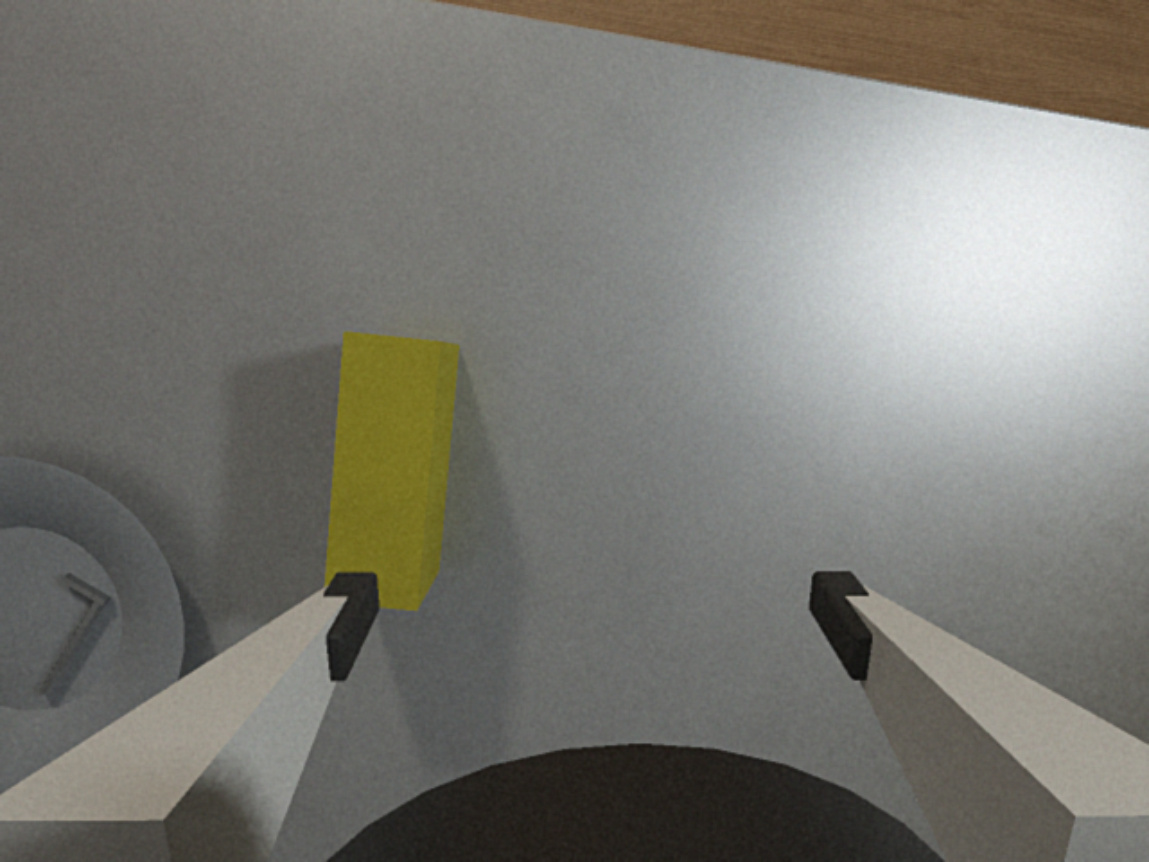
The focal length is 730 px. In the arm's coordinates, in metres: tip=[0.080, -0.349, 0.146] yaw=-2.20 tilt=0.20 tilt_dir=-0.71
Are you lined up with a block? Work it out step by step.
Block: at (392, 462)
Spot straight below the gripper: (570, 448)
Gap right in the picture ≈ -0.068 m
Gap up in the picture ≈ 0.001 m
Picture right, in the arm's axes = (cos(yaw), sin(yaw)) = (cos(-2.20), sin(-2.20)) = (-0.589, -0.808)
Picture up, in the arm's axes = (-sin(yaw), cos(yaw)) = (0.808, -0.589)
Move = gap right × picture right + gap up × picture up = -0.068 × (-0.589, -0.808) + 0.001 × (0.808, -0.589) = (0.041, 0.054) m
New position = tip + move = (0.080, -0.349) + (0.041, 0.054) = (0.121, -0.295) m
Length of the move = √(0.041² + 0.054²) = 0.068 m
Lined up (within 0.02 m)? 0.068 ≥ 0.02, so no
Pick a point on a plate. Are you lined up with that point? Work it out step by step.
Plate: at (49, 613)
Spot straight below the gripper: (570, 448)
Gap right in the picture ≈ -0.233 m
Gap up in the picture ≈ -0.072 m
Picture right, in the arm's axes = (cos(yaw), sin(yaw)) = (cos(-2.20), sin(-2.20)) = (-0.589, -0.808)
Picture up, in the arm's axes = (-sin(yaw), cos(yaw)) = (0.808, -0.589)
Move = gap right × picture right + gap up × picture up = -0.233 × (-0.589, -0.808) + (-0.072) × (0.808, -0.589) = (0.079, 0.231) m
New position = tip + move = (0.080, -0.349) + (0.079, 0.231) = (0.159, -0.118) m
Length of the move = √(0.079² + 0.231²) = 0.244 m
Lined up (within 0.02 m)? 0.244 ≥ 0.02, so no
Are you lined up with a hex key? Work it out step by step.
Hex key: at (79, 631)
Spot straight below the gripper: (570, 448)
Gap right in the picture ≈ -0.217 m
Gap up in the picture ≈ -0.079 m
Picture right, in the arm's axes = (cos(yaw), sin(yaw)) = (cos(-2.20), sin(-2.20)) = (-0.589, -0.808)
Picture up, in the arm's axes = (-sin(yaw), cos(yaw)) = (0.808, -0.589)
Move = gap right × picture right + gap up × picture up = -0.217 × (-0.589, -0.808) + (-0.079) × (0.808, -0.589) = (0.064, 0.222) m
New position = tip + move = (0.080, -0.349) + (0.064, 0.222) = (0.144, -0.127) m
Length of the move = √(0.064² + 0.222²) = 0.231 m
Lined up (within 0.02 m)? 0.231 ≥ 0.02, so no
